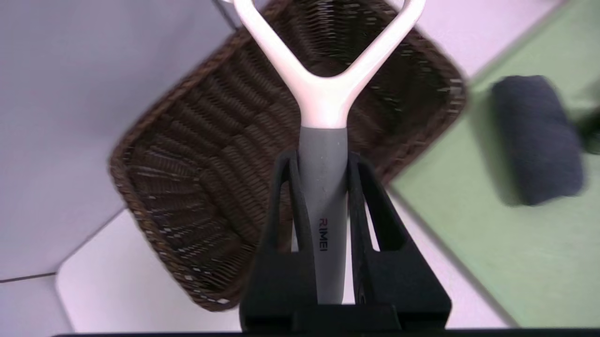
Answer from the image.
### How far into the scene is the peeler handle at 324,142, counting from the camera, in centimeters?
11.3 centimeters

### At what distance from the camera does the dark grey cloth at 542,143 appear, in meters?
0.266 meters

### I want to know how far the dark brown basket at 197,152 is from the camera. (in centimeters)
36.3 centimeters

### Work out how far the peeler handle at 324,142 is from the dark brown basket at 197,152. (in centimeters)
28.3 centimeters

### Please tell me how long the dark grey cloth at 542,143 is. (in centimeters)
11.7 centimeters

